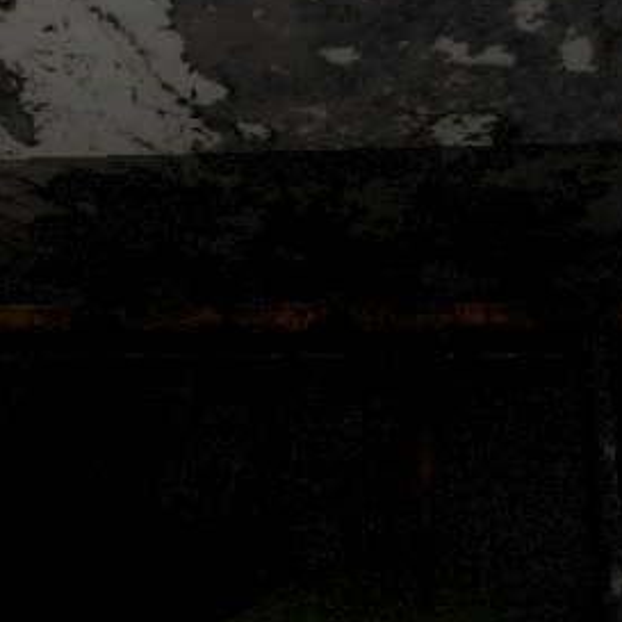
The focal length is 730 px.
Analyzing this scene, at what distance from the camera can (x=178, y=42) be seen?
522 centimetres

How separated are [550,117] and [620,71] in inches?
29.5

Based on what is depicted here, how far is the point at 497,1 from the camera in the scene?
467 centimetres

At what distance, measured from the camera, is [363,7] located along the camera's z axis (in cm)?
479

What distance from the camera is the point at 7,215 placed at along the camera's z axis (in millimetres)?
8500

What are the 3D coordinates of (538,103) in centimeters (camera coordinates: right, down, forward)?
(185, -169, 584)

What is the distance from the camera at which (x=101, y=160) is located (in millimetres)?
7074

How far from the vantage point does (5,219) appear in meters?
8.64

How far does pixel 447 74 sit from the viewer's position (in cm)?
548

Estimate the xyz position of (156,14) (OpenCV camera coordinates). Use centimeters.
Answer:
(-105, -202, 493)

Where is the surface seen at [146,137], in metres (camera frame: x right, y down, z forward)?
(-1.48, -1.58, 6.60)

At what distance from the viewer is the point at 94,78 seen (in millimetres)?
5706

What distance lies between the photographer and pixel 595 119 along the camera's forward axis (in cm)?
604
